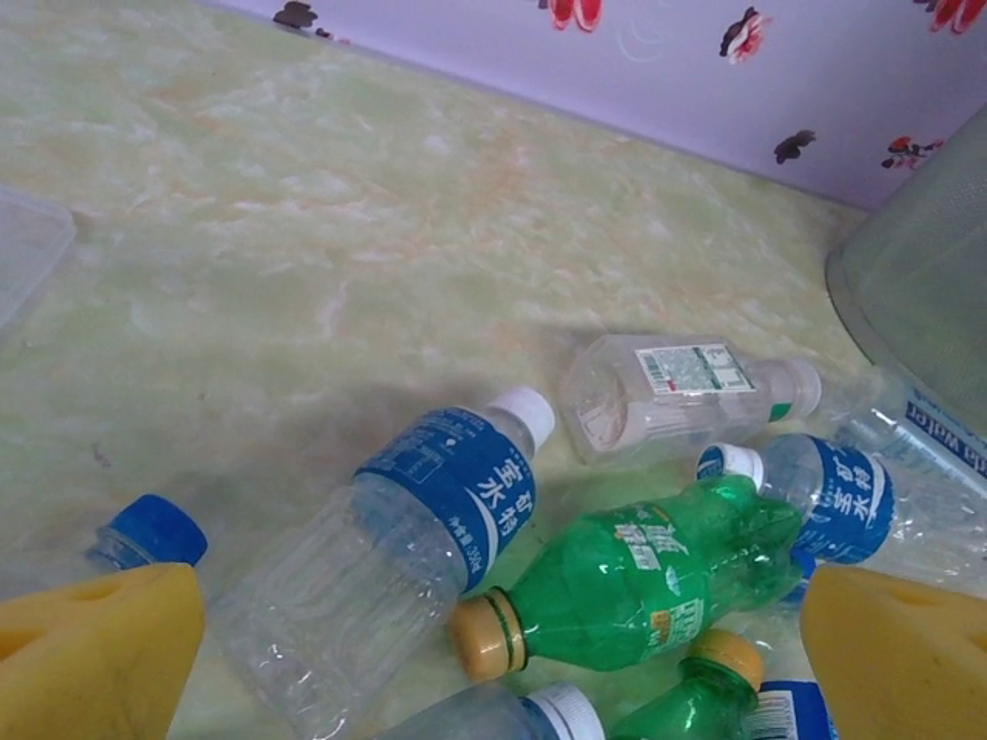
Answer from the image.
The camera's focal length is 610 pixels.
1. Does the green bottle at (639,577) measure wider than 27 millimeters across?
(A) No
(B) Yes
B
2. For a two-finger grasp, how wide is the yellowish cap at (485,628)?
(A) 45 millimeters
(B) 78 millimeters
(C) 15 millimeters
(D) 26 millimeters
D
3. Where along the depth axis is the yellowish cap at (485,628), counting from the camera?
(A) 222 millimeters
(B) 137 millimeters
A
4. narrower than 25 millimeters, the white-labelled bottle at (645,400)?
(A) Yes
(B) No
B
5. Depth comparison between the white-labelled bottle at (645,400) and the green bottle at (639,577): which is farther?
(A) the green bottle
(B) the white-labelled bottle
B
